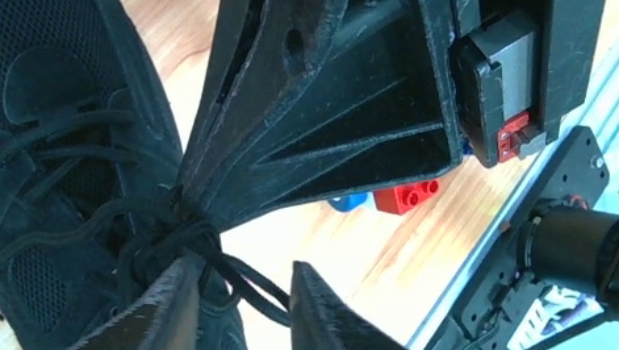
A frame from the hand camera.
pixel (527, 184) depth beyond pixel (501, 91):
0.347 m
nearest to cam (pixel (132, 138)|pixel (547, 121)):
pixel (547, 121)
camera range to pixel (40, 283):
0.175 m
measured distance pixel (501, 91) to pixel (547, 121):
0.018 m
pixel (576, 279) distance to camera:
0.426 m
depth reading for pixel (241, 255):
0.311 m
